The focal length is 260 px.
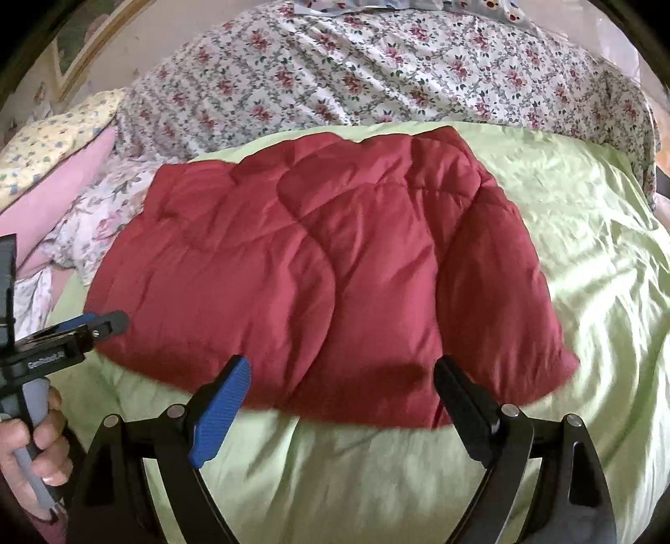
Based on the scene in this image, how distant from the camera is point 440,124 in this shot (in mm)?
435

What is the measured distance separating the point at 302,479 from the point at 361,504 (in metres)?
0.051

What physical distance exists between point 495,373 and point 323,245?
0.125 metres

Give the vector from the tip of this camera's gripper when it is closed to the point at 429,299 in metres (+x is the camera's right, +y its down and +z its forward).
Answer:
(0.050, -0.029, 0.011)

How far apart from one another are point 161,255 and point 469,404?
251 mm

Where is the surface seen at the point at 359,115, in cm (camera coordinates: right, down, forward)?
(4.3, -37.6, 47.7)

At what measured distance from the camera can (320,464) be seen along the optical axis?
0.156 metres

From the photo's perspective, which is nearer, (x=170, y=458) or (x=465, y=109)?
(x=170, y=458)

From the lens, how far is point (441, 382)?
96mm

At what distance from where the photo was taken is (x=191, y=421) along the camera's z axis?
0.062 metres

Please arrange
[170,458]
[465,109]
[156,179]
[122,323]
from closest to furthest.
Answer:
[170,458]
[122,323]
[156,179]
[465,109]

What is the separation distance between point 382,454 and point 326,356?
0.084 meters

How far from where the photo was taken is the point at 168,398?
20.5 cm

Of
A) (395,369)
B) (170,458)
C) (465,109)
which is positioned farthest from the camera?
(465,109)

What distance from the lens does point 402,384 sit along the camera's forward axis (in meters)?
0.123

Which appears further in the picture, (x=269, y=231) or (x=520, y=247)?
(x=269, y=231)

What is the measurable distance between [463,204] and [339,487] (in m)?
0.224

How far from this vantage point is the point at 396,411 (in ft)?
0.393

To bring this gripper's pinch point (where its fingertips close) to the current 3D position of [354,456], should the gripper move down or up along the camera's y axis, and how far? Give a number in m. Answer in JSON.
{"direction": "down", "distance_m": 0.081}

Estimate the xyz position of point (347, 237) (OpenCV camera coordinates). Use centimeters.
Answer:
(0.5, -3.1, 16.0)

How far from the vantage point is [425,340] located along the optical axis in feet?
0.422

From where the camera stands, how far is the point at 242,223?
0.184 meters

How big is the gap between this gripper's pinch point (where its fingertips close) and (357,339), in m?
0.013

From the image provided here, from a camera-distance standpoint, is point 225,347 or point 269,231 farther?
point 269,231

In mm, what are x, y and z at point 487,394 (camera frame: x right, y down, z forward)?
(52, 38, 74)

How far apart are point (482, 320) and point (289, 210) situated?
0.152m

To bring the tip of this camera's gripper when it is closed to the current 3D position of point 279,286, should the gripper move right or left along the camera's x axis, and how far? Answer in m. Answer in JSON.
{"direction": "left", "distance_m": 0.037}
